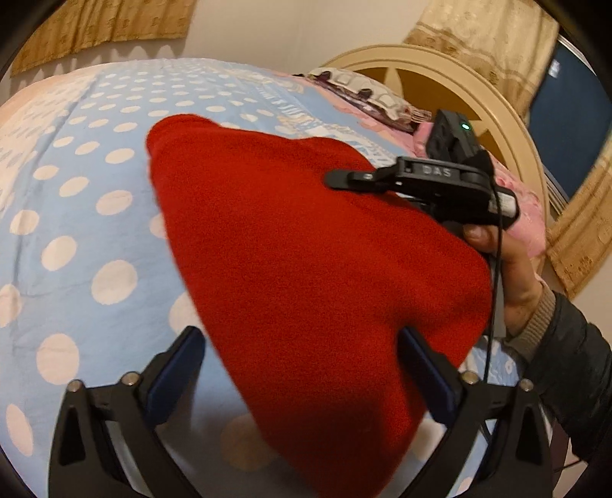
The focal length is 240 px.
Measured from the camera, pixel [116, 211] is 12.7 cm away.
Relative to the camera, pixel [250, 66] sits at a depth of 74.7 cm.
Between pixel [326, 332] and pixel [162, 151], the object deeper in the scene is pixel [162, 151].
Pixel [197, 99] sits 29.6 cm from the camera.
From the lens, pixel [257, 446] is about 8.0 cm away.
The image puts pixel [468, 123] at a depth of 14.2 cm.
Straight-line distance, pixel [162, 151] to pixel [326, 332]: 16.2 cm.
